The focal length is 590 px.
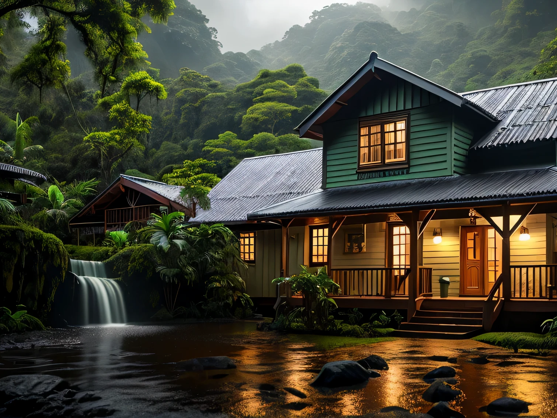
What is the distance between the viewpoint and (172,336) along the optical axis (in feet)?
48.4

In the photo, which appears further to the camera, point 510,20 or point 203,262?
point 510,20

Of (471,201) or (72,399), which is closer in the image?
(72,399)

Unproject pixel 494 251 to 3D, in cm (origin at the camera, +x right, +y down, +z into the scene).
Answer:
(630, 123, 1673)

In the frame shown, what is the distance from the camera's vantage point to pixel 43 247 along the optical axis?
16616 millimetres

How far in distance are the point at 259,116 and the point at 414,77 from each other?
110 ft

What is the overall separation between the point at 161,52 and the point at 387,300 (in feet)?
236

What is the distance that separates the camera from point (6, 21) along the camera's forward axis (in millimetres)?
14690

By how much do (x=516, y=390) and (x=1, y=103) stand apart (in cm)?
5716

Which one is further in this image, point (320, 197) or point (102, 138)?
point (102, 138)

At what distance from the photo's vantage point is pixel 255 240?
22098mm

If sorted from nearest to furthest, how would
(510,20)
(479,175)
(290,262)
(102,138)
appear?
1. (479,175)
2. (290,262)
3. (102,138)
4. (510,20)

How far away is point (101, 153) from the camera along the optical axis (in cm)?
4844

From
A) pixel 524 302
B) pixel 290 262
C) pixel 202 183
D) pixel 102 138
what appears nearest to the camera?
pixel 524 302

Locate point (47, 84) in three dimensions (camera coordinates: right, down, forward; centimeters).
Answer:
(-584, -314, 1522)

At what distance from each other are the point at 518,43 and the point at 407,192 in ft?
175

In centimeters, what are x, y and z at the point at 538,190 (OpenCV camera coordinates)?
(592, -42, 1301)

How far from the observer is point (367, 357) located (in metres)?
9.31

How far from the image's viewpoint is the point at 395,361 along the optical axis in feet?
33.1

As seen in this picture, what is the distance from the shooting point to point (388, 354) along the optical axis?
36.2 feet

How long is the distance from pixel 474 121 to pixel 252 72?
214 feet

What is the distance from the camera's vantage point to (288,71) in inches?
2157

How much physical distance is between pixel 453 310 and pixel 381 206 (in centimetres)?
334
